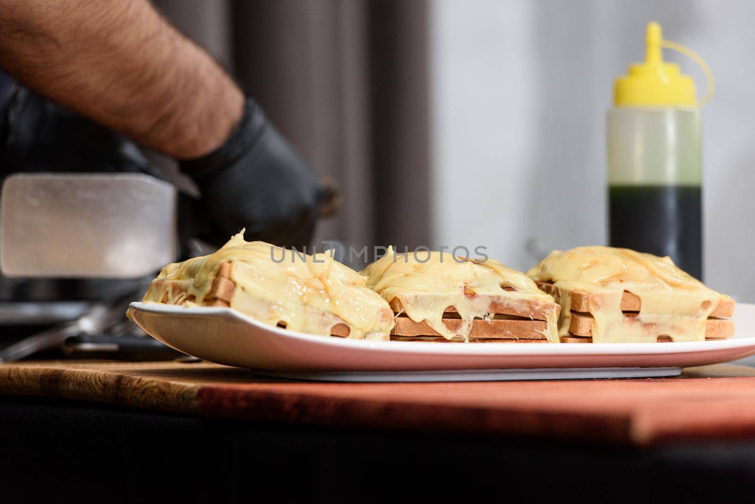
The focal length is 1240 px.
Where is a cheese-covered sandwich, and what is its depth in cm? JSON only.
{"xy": [277, 289], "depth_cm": 61.0}
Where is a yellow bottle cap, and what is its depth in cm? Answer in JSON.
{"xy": [656, 79], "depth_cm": 85.7}
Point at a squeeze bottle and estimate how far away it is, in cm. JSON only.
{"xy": [657, 158], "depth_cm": 85.3}
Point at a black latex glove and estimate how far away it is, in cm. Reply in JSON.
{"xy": [257, 185], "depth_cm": 107.1}
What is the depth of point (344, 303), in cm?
61.8
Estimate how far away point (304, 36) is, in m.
1.356
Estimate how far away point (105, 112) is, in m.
0.933
